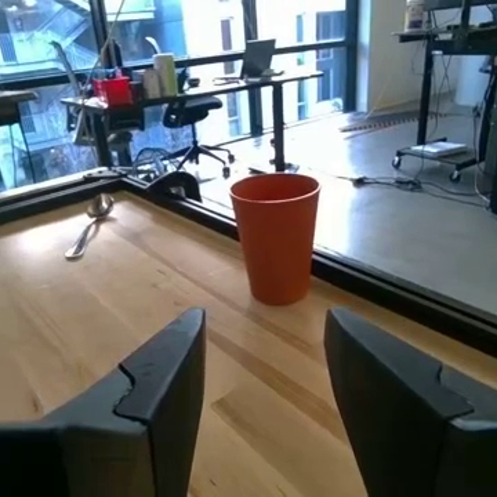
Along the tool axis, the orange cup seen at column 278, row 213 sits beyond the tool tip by 25 centimetres.
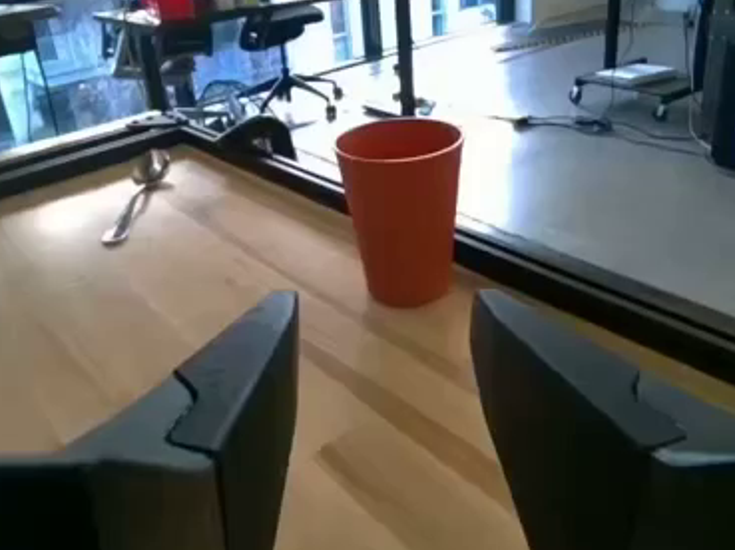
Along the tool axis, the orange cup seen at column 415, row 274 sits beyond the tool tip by 26 centimetres.
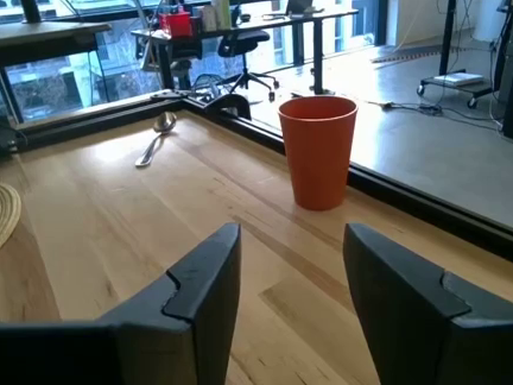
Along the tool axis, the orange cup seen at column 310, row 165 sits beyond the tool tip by 26 centimetres.
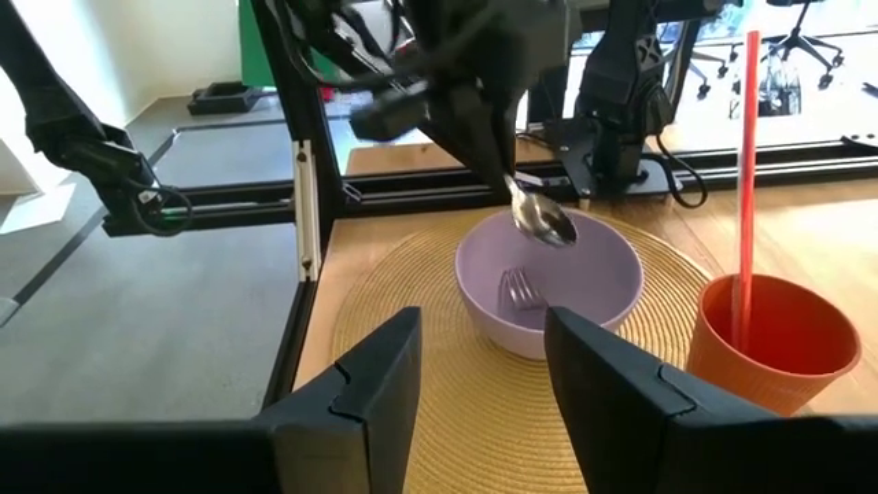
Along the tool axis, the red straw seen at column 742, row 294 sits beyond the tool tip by 16 centimetres.
